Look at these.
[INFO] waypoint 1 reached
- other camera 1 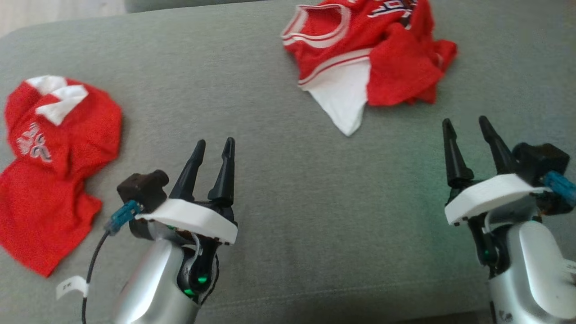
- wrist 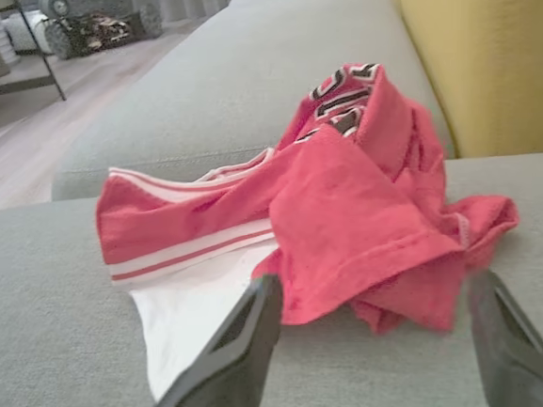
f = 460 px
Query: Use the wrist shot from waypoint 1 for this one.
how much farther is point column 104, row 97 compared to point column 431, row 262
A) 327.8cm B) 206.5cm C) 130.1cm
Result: B
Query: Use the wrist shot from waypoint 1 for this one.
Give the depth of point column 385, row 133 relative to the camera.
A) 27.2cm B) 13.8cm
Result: A
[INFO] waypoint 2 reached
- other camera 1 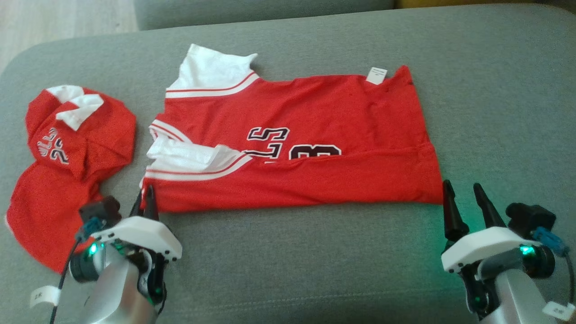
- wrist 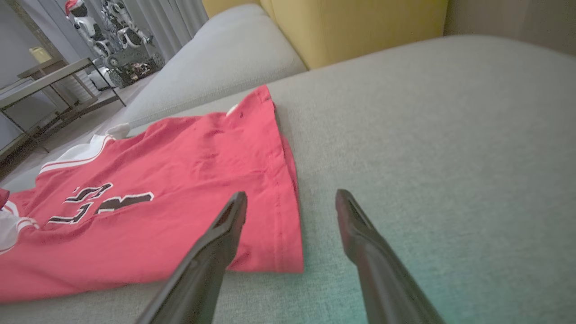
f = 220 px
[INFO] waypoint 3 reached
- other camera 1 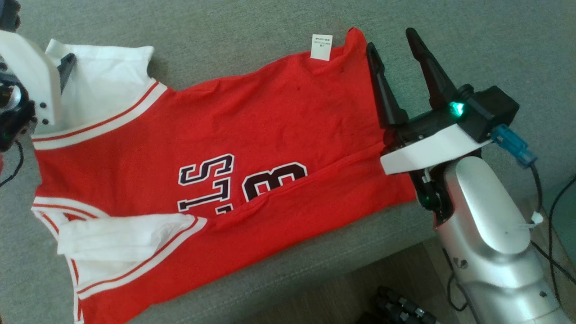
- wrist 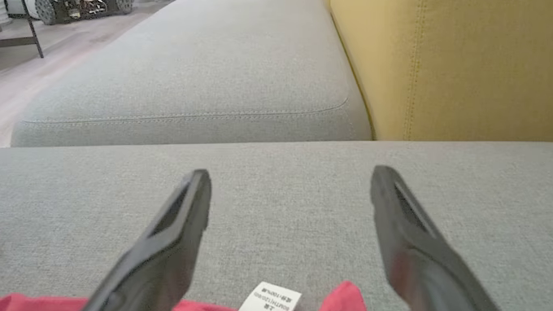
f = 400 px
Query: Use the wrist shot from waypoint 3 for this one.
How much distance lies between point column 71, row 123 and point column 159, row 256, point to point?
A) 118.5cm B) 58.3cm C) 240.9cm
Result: B
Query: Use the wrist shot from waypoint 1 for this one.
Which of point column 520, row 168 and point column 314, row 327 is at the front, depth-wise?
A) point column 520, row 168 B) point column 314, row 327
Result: B
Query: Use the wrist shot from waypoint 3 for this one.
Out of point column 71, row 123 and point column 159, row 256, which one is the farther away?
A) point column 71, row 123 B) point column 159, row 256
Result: A
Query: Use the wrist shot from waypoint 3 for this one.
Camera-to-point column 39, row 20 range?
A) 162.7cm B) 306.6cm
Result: B
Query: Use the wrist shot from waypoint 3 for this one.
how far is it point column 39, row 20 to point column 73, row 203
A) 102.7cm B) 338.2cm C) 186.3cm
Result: B
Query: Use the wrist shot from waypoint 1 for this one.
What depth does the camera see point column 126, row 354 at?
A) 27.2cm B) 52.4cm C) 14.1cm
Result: A
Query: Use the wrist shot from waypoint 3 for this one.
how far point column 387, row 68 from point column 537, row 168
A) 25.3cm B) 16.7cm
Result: A
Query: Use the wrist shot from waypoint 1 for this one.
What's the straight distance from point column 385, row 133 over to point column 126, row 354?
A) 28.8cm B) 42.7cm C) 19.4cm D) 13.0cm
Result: C
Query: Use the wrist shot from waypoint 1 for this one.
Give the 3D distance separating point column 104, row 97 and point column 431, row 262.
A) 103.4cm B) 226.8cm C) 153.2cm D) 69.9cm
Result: B
